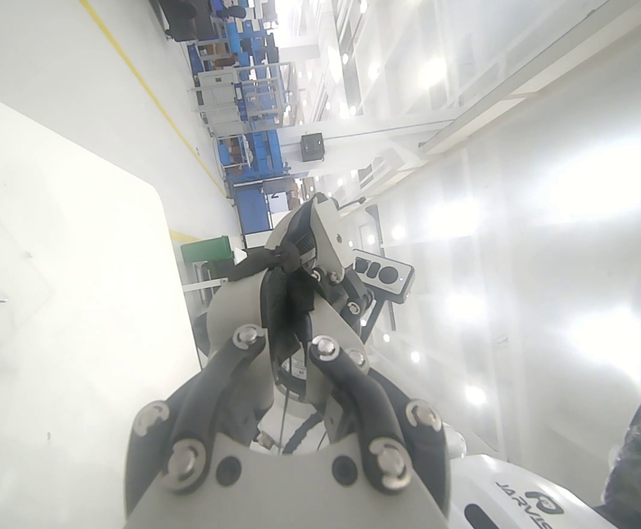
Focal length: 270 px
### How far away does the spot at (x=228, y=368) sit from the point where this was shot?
8.2 centimetres, roughly.

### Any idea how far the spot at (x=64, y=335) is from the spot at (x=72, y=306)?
4.2 centimetres

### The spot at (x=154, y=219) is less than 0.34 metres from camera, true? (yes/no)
no

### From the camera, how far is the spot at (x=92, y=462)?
About 30.5 centimetres from the camera.

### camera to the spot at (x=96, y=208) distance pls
Its depth is about 43.5 centimetres.

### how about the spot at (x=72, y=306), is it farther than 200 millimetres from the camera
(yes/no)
yes

